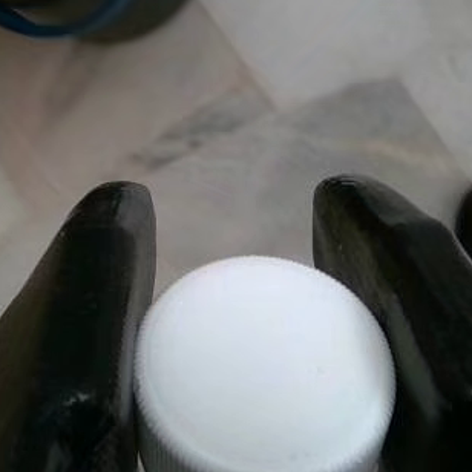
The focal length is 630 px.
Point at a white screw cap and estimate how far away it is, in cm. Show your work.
Location: (262, 377)
Opposite edges: (137, 390), (394, 390)
Span in pixels = 394 − 137 = 257 px
Actual span ≈ 2.6 cm
Distance from the camera = focal length × actual span ÷ span in pixels = 630 × 2.6 ÷ 257 = 6.4 cm
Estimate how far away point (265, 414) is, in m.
0.061
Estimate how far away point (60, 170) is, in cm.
74.8
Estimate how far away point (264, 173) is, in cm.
67.1
